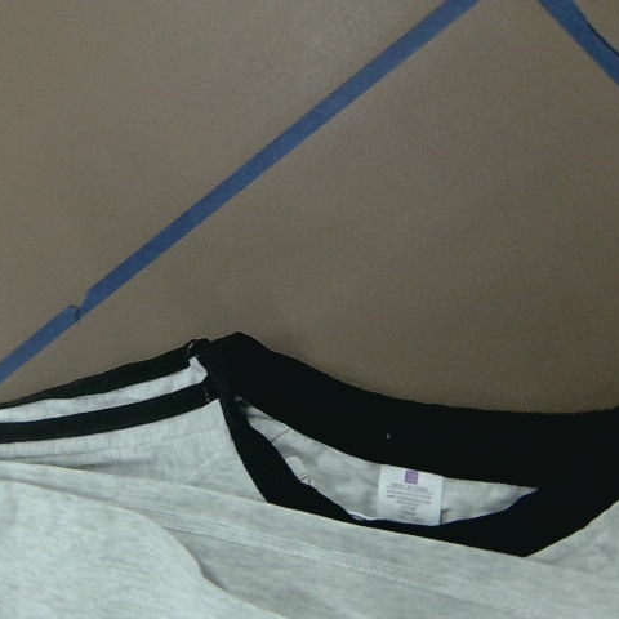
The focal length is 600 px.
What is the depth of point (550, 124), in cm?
25.1
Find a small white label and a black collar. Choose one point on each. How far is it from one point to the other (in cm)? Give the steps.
Small white label: pixel (410, 488), depth ≈ 25.1 cm
Black collar: pixel (392, 424), depth ≈ 25.6 cm
Difference across the image ≈ 2.6 cm
Depth difference = 25.6 - 25.1 = 0.5 cm
Straight-line distance = √(difference across the image² + depth difference²) = √(2.6² + 0.5²) = 2.6 cm
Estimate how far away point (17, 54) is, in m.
0.34
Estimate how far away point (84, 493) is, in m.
0.29
